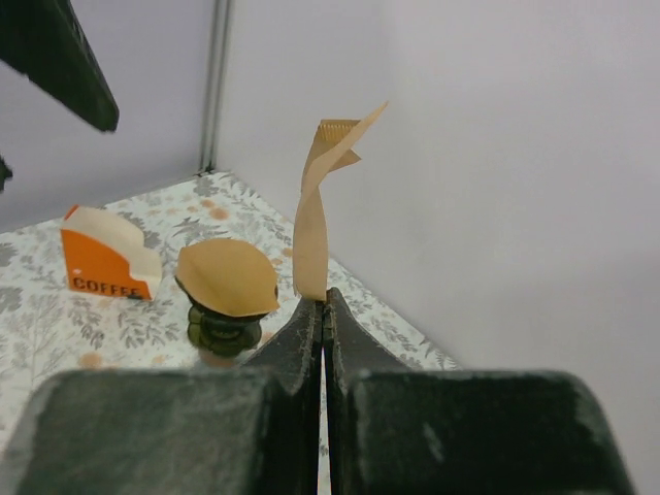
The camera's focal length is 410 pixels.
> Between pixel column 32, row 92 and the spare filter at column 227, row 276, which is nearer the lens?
The spare filter at column 227, row 276
